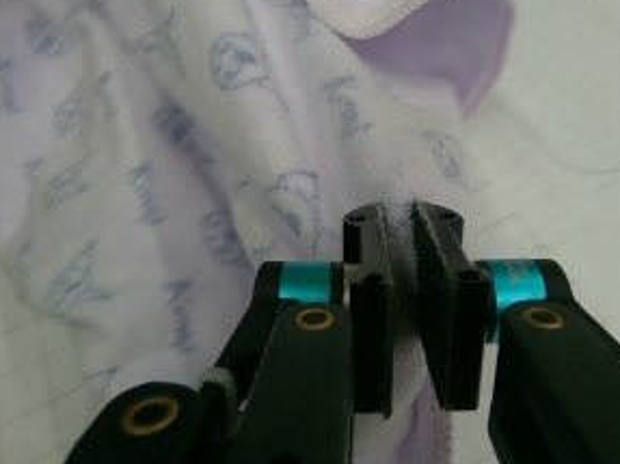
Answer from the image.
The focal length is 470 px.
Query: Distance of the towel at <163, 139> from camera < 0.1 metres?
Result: No
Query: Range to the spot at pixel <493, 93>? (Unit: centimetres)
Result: 24.0 centimetres
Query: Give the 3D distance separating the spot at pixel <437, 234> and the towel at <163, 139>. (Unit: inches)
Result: 6.1 inches
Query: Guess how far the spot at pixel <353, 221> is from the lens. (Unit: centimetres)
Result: 10.3 centimetres
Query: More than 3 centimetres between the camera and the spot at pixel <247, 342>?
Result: Yes
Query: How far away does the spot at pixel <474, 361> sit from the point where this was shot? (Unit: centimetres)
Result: 8.0 centimetres
